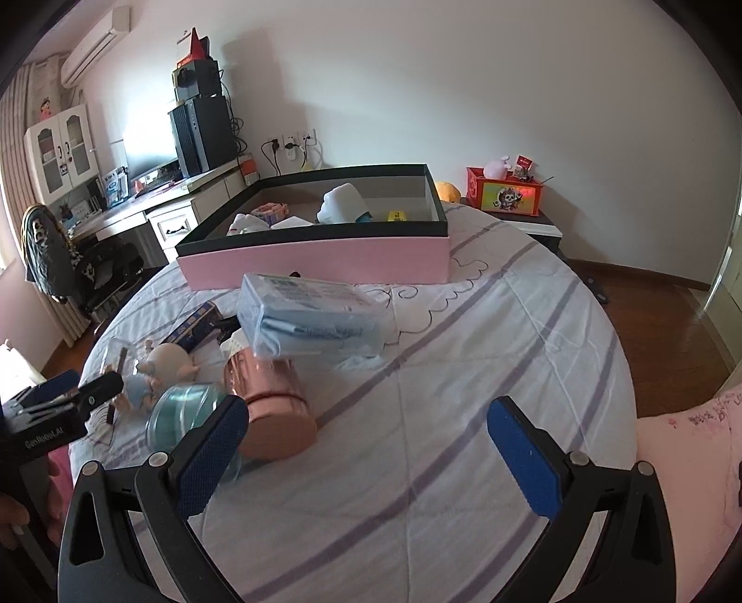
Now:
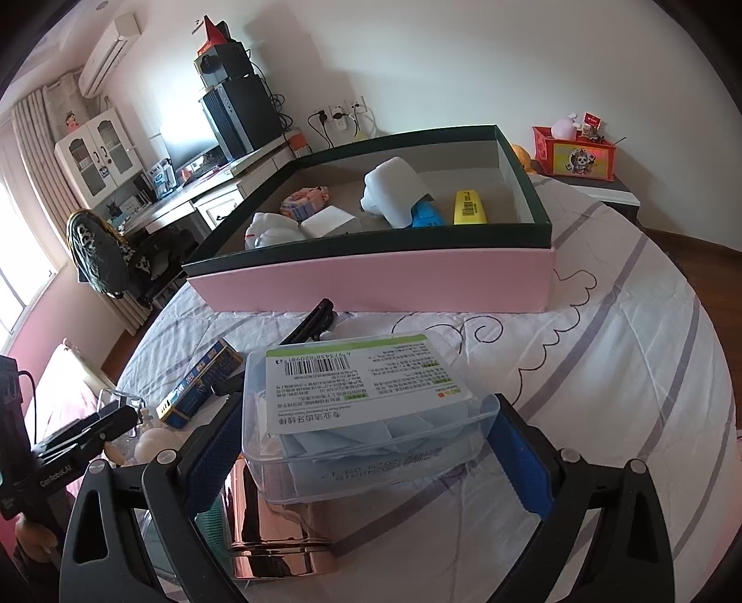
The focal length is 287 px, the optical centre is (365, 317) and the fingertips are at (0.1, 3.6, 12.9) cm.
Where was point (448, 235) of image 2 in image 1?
[381, 227]
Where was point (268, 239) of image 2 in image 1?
[248, 231]
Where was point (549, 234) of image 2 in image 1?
[446, 228]
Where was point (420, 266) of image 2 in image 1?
[361, 248]
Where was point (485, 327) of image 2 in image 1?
[406, 290]
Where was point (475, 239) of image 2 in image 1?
[394, 230]
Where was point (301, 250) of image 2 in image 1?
[276, 236]
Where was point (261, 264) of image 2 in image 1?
[242, 246]
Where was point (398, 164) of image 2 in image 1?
[348, 188]
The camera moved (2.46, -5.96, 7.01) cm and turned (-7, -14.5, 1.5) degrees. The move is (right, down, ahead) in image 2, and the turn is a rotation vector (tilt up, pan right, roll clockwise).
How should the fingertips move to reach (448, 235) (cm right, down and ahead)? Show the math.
In image 1: (381, 227)
Lens distortion: small
Without the rotation = (381, 227) rotated by (7, 14.5, -1.5) degrees = (456, 180)
Shift in y = 180 - 235 = -55 px
Pixels from centre = 180 - 317 = -137 px
Depth = (focal length × move down - pixels from centre × move ahead) / shift = (287 × (-5.96) - (-137) × 7.01) / (-55) = (-1710.52 - (-960.37)) / (-55) = -750.15 / (-55) = 13.6 cm
Right of the camera ≈ 4.2 cm
Down from the camera ≈ -4.1 cm
Offset = (right, down, depth) - fingertips = (4.2, -4.1, 13.6) - (0.1, 3.6, 12.9) = (4.1, -7.7, 0.7) cm
If I closed now, would that point be between the fingertips? no
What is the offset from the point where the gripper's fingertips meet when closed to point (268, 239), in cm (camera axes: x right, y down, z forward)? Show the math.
In image 1: (248, 231)
Lens distortion: too large to triangulate
Estimated depth ≈ 21.1 cm
Right of the camera ≈ -7.7 cm
Down from the camera ≈ -6.2 cm
Offset = (right, down, depth) - fingertips = (-7.7, -6.2, 21.1) - (0.1, 3.6, 12.9) = (-7.8, -9.8, 8.2) cm
If I closed now, would that point be between the fingertips? no
